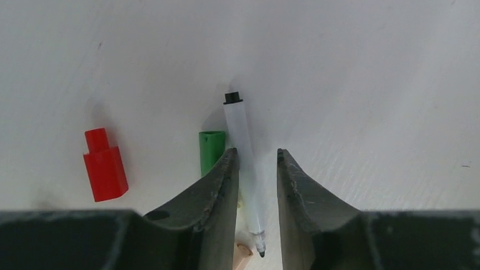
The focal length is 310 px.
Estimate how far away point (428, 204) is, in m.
0.169
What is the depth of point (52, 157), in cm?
15.0
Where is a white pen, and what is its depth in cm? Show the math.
Pixel: (234, 110)
Edge pixels: (231, 92), (261, 256)
Span in the image = √((261 − 231)² + (256 − 92)²) = 167 px
True span ≈ 8.8 cm
Depth = focal length × true span ÷ span in the image = 310 × 8.8 ÷ 167 = 16.3 cm
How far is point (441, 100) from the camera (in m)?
0.164
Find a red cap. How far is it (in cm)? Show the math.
Pixel: (103, 158)
Edge pixels: (95, 129), (112, 198)
Span in the image = √((112 − 95)² + (198 − 129)²) = 71 px
True span ≈ 3.3 cm
Depth = focal length × true span ÷ span in the image = 310 × 3.3 ÷ 71 = 14.4 cm
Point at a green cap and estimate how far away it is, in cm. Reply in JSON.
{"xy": [211, 138], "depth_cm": 14.7}
